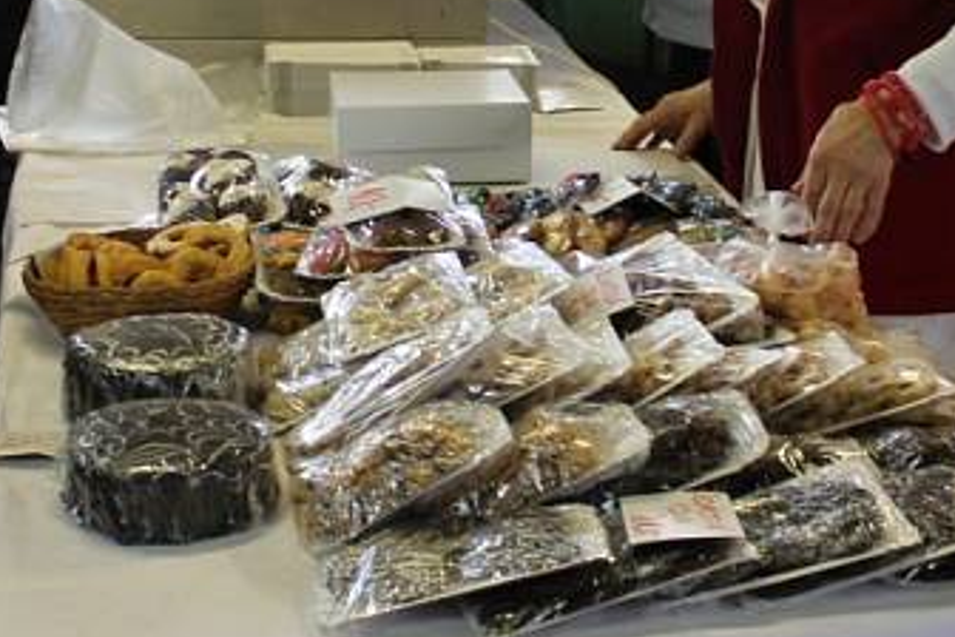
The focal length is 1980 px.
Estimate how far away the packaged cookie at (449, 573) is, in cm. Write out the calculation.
Edge pixels: (320, 590), (608, 530)
Physical span ≈ 18.8 cm
Span in pixels = sqrt((608 - 320)^2 + (590 - 530)^2) = 294 px
Distance = focal length * physical span / span in pixels = 1980 * 18.8 / 294 = 126.6 cm
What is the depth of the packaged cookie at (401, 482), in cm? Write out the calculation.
Edge pixels: (297, 517), (509, 421)
Physical span ≈ 15.8 cm
Span in pixels = sqrt((509 - 297)^2 + (517 - 421)^2) = 233 px
Distance = focal length * physical span / span in pixels = 1980 * 15.8 / 233 = 134.3 cm
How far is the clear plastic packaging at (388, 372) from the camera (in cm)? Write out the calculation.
Edge pixels: (283, 438), (494, 327)
Physical span ≈ 17.2 cm
Span in pixels = sqrt((494 - 283)^2 + (438 - 327)^2) = 238 px
Distance = focal length * physical span / span in pixels = 1980 * 17.2 / 238 = 143.1 cm
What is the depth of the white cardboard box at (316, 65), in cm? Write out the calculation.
Edge pixels: (263, 67), (418, 65)
Physical span ≈ 19.7 cm
Span in pixels = sqrt((418 - 263)^2 + (67 - 65)^2) = 155 px
Distance = focal length * physical span / span in pixels = 1980 * 19.7 / 155 = 251.7 cm
